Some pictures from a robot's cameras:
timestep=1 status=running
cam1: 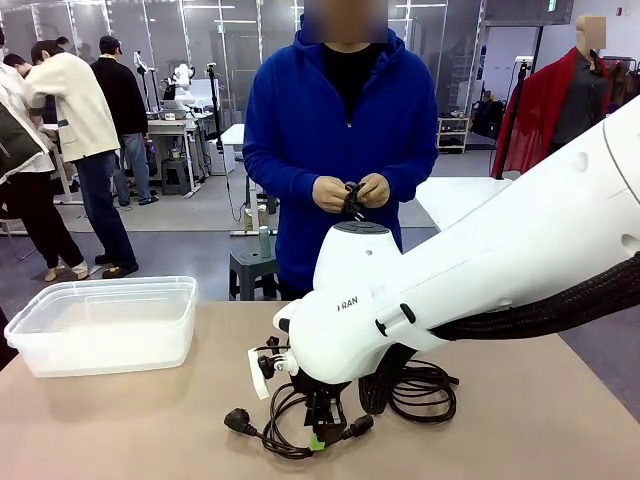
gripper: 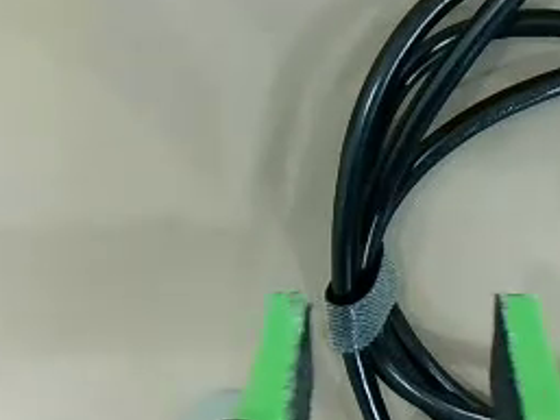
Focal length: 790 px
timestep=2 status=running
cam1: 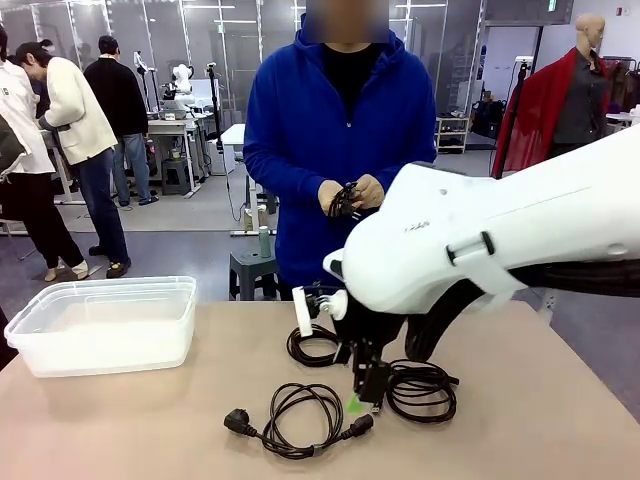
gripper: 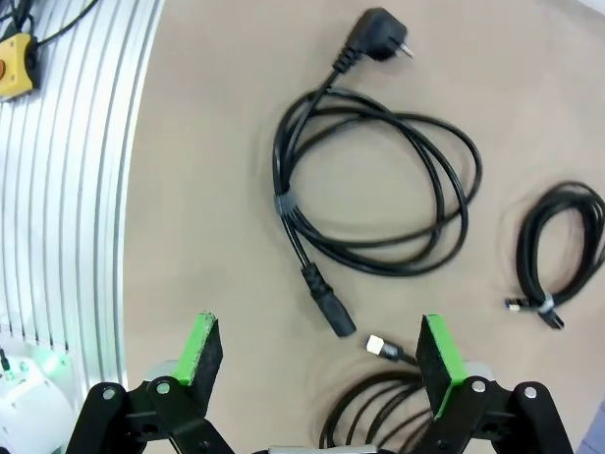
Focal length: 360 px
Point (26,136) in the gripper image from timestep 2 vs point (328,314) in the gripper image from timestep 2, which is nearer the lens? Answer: point (328,314) in the gripper image from timestep 2
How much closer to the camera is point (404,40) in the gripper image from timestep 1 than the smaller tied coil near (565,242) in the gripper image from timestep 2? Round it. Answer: 13 centimetres
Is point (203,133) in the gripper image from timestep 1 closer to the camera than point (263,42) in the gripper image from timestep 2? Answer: yes
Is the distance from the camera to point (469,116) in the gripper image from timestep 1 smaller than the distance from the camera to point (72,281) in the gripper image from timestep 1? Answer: yes
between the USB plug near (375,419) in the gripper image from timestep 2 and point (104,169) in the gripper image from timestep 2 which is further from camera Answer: point (104,169) in the gripper image from timestep 2
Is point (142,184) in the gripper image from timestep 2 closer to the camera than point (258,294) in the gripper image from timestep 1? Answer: no
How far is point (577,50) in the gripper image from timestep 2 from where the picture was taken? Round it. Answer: about 26 centimetres
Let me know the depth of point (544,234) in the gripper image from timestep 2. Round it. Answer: about 28 centimetres
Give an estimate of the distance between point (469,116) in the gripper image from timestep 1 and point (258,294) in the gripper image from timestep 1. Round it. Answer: about 7 centimetres
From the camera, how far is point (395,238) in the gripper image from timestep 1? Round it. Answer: about 19 centimetres
